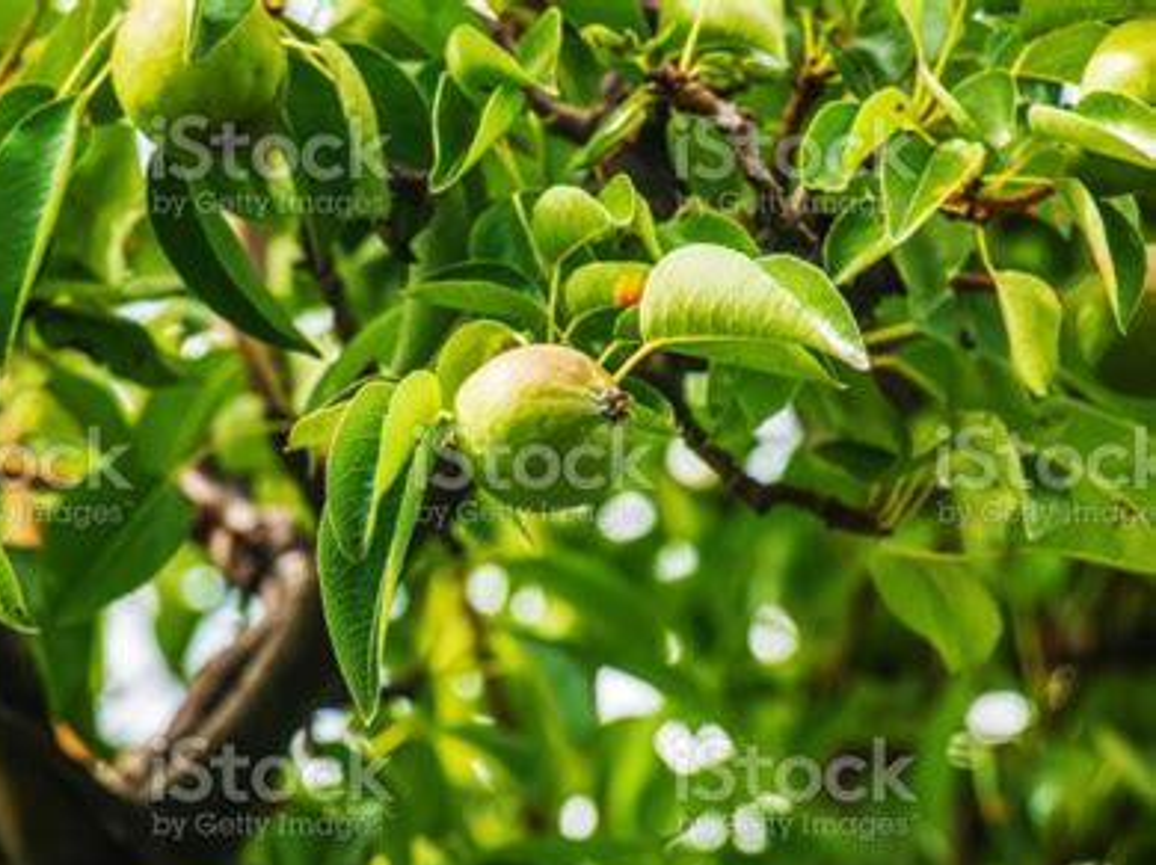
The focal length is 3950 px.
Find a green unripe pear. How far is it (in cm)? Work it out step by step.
Location: (543, 428)
Endpoints: (463, 383), (618, 469)
Apparent size = √((618 - 463)² + (469 - 383)²) = 177 px
Real size ≈ 4.1 cm
Depth = focal length × real size / apparent size = 3950 × 4.1 / 177 = 91.5 cm
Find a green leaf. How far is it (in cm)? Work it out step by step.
Location: (369, 582)
Endpoints: (357, 709), (428, 439)
Apparent size = √((428 - 357)² + (709 - 439)²) = 279 px
Real size ≈ 6.6 cm
Depth = focal length × real size / apparent size = 3950 × 6.6 / 279 = 93.4 cm
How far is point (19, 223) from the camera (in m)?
1.04
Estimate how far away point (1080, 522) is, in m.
1.10
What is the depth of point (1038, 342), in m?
1.02
